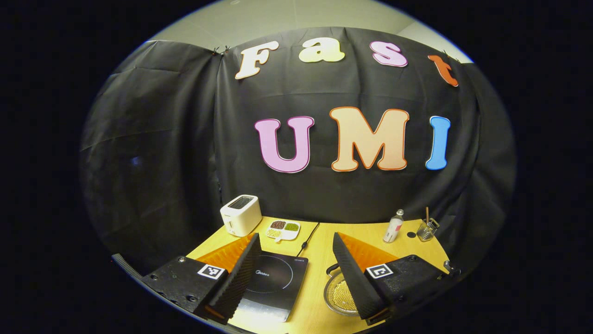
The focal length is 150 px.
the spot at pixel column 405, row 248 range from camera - 418 mm
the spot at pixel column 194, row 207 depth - 674 mm
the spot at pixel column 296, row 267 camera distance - 398 mm
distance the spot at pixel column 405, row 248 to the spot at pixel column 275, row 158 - 769 mm
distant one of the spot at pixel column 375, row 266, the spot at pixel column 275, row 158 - the spot at pixel column 275, row 158
